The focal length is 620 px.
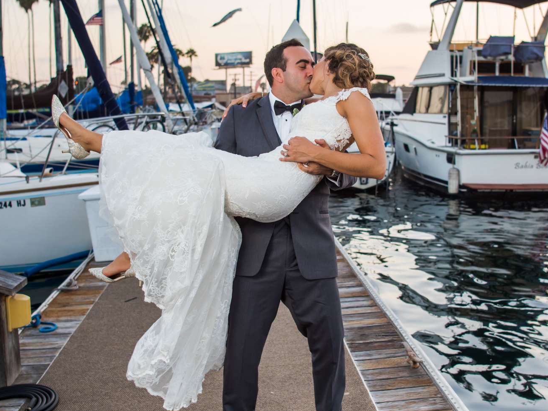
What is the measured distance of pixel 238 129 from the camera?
2.95 metres

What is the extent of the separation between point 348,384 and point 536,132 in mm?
14663

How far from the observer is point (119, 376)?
412 centimetres

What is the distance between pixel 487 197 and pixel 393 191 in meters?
2.89

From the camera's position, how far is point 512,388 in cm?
509

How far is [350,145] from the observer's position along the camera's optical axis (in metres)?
2.75

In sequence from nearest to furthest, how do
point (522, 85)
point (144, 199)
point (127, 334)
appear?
1. point (144, 199)
2. point (127, 334)
3. point (522, 85)

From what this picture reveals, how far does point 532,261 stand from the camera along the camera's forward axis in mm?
9195

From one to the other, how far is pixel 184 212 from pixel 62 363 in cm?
229

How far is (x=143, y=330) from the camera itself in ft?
16.3

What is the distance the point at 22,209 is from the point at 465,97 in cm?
1228

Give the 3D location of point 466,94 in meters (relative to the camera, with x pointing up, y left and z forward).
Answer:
(3.06, -5.30, 16.82)

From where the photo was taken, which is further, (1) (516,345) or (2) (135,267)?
(1) (516,345)

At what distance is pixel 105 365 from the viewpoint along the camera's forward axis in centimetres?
430

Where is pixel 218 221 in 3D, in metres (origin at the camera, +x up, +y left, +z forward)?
(-0.06, 0.23, 2.61)

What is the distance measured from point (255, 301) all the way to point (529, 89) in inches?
636

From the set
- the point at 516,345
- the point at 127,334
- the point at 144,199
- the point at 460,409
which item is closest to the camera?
the point at 144,199

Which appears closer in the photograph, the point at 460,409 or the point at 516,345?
the point at 460,409

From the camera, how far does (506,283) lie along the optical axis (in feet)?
26.6

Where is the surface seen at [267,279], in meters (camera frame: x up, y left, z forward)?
(-0.33, 0.02, 2.80)

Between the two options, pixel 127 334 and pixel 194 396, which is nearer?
pixel 194 396

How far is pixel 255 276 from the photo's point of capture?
2.79 metres

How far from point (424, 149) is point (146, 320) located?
1291 centimetres
